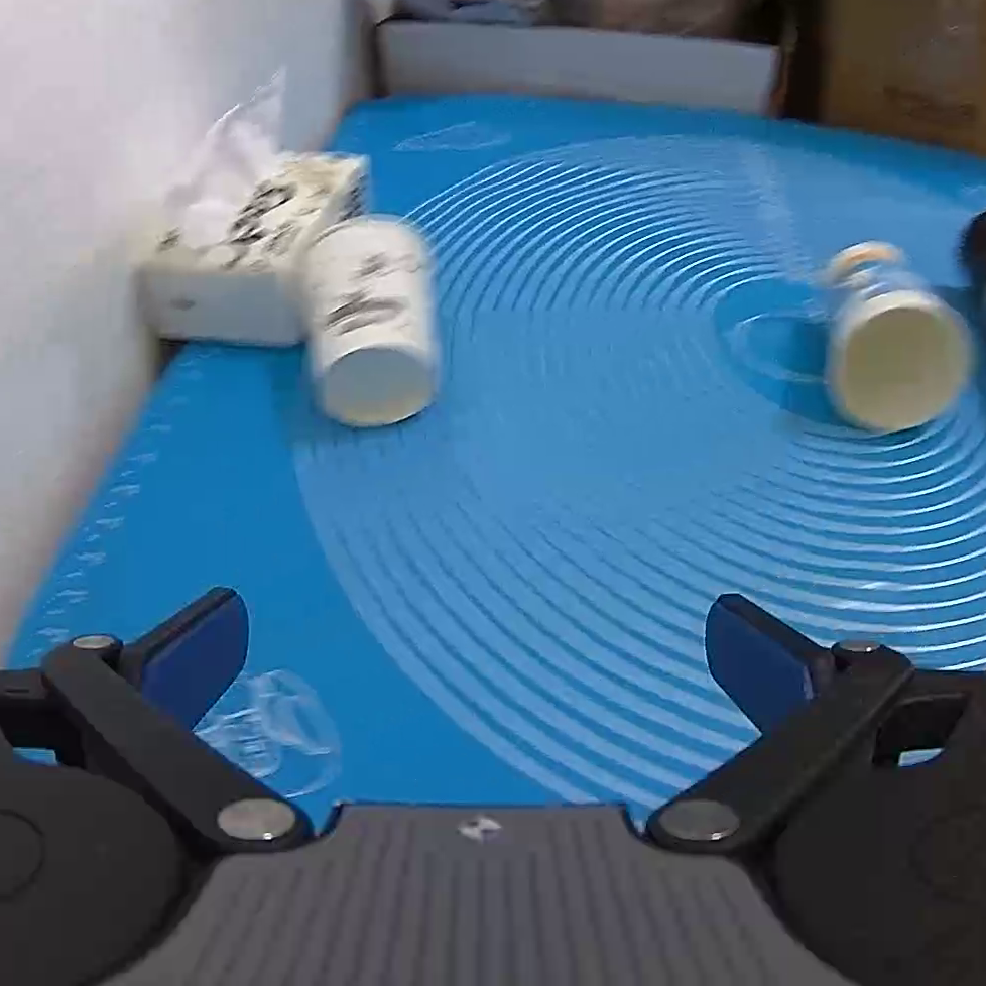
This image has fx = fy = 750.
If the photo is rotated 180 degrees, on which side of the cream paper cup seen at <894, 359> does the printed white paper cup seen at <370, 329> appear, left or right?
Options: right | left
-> right
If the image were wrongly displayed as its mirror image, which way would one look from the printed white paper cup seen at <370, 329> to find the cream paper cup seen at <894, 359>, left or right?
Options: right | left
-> left
